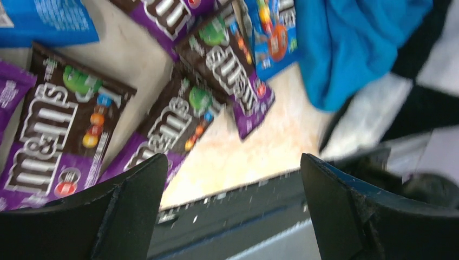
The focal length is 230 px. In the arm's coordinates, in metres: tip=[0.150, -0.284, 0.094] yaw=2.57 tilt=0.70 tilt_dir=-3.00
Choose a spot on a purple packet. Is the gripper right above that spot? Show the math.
Purple packet: at (75, 101)
Going straight down, the gripper lands at: (192, 125)
Offset right in the picture ≈ -0.077 m
Offset up in the picture ≈ 0.033 m
Picture right, in the arm's axes = (cos(yaw), sin(yaw)) = (cos(2.57), sin(2.57)) = (-0.841, 0.541)
Picture up, in the arm's axes = (-sin(yaw), cos(yaw)) = (-0.541, -0.841)
Move = offset right × picture right + offset up × picture up = -0.077 × (-0.841, 0.541) + 0.033 × (-0.541, -0.841) = (0.047, -0.069) m
Goal = tip + move = (0.150, -0.284) + (0.047, -0.069) = (0.197, -0.353) m
Distance to move = √(0.047² + (-0.069)²) = 0.083 m
Lined up (within 0.02 m)? 0.083 ≥ 0.02, so no
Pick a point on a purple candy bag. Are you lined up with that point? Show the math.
Purple candy bag: at (185, 108)
Going straight down, the gripper lands at: (192, 125)
Offset right in the picture ≈ -0.004 m
Offset up in the picture ≈ 0.016 m
Picture right, in the arm's axes = (cos(yaw), sin(yaw)) = (cos(2.57), sin(2.57)) = (-0.841, 0.541)
Picture up, in the arm's axes = (-sin(yaw), cos(yaw)) = (-0.541, -0.841)
Move = offset right × picture right + offset up × picture up = -0.004 × (-0.841, 0.541) + 0.016 × (-0.541, -0.841) = (-0.005, -0.016) m
Goal = tip + move = (0.150, -0.284) + (-0.005, -0.016) = (0.145, -0.300) m
Distance to move = √((-0.005)² + (-0.016)²) = 0.017 m
Lined up (within 0.02 m)? 0.017 < 0.02, so yes
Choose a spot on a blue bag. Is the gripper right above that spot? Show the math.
Blue bag: at (50, 21)
Going straight down, the gripper lands at: (192, 125)
Offset right in the picture ≈ -0.079 m
Offset up in the picture ≈ 0.080 m
Picture right, in the arm's axes = (cos(yaw), sin(yaw)) = (cos(2.57), sin(2.57)) = (-0.841, 0.541)
Picture up, in the arm's axes = (-sin(yaw), cos(yaw)) = (-0.541, -0.841)
Move = offset right × picture right + offset up × picture up = -0.079 × (-0.841, 0.541) + 0.080 × (-0.541, -0.841) = (0.023, -0.110) m
Goal = tip + move = (0.150, -0.284) + (0.023, -0.110) = (0.173, -0.394) m
Distance to move = √(0.023² + (-0.110)²) = 0.112 m
Lined up (within 0.02 m)? 0.112 ≥ 0.02, so no
